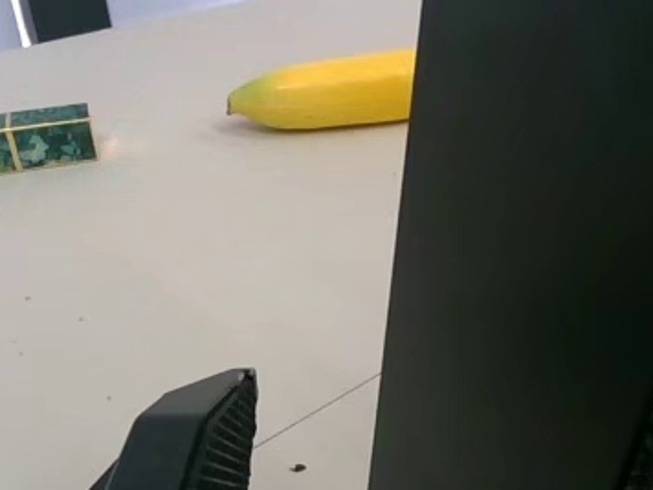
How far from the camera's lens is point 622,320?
2.63 inches

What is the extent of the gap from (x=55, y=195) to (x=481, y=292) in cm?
26.7

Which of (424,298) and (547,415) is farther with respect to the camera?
(424,298)

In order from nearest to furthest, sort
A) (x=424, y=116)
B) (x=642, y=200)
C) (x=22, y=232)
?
1. (x=642, y=200)
2. (x=424, y=116)
3. (x=22, y=232)

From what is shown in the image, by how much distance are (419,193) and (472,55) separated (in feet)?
0.067

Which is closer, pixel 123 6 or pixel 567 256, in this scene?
pixel 567 256

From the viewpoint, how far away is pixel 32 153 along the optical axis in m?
0.335

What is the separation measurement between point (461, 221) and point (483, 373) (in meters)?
0.019

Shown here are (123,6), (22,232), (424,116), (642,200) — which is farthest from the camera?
(123,6)

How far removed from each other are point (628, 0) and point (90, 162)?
0.305 m

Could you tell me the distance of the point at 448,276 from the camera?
9.4cm

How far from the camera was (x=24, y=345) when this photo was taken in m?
0.226

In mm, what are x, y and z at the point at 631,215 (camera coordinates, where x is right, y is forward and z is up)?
(29, 67, 3)

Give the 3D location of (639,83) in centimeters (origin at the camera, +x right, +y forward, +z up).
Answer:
(3.1, 7.2, 1.6)

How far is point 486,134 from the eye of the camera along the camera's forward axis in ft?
0.275

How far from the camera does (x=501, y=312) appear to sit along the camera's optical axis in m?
0.084

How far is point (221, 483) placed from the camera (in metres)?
0.074

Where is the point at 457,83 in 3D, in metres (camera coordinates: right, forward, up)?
(0.015, 0.087, 0.019)

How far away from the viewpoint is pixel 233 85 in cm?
42.3

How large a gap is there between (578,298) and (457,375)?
1.05 inches

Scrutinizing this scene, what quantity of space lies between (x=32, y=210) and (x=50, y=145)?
43 mm

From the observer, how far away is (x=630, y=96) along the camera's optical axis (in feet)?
0.239

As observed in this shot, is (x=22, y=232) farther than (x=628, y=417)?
Yes
